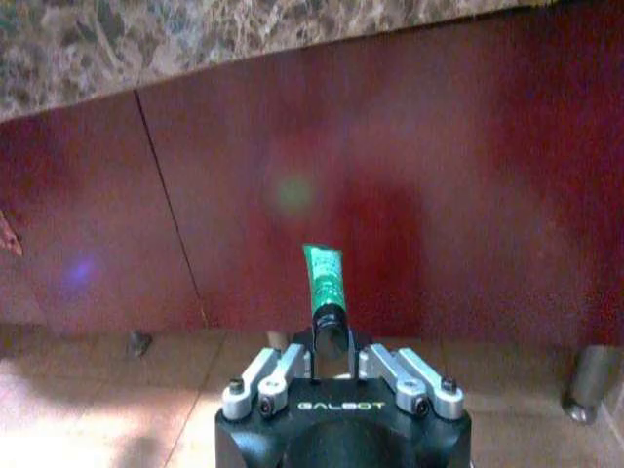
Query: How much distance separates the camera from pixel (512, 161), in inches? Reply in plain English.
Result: The image puts pixel (512, 161) at a depth of 16.0 in.
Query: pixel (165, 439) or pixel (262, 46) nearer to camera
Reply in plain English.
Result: Measured from the camera, the closer of pixel (165, 439) and pixel (262, 46) is pixel (262, 46).
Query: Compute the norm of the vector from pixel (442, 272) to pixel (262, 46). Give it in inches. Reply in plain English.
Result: From pixel (442, 272) to pixel (262, 46) it is 13.8 in.
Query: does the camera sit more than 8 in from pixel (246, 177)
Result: yes
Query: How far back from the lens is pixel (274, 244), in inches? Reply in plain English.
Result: From the lens, pixel (274, 244) is about 20.8 in away.
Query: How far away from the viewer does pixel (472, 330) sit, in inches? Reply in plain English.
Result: Pixel (472, 330) appears at a camera distance of 20.5 in.
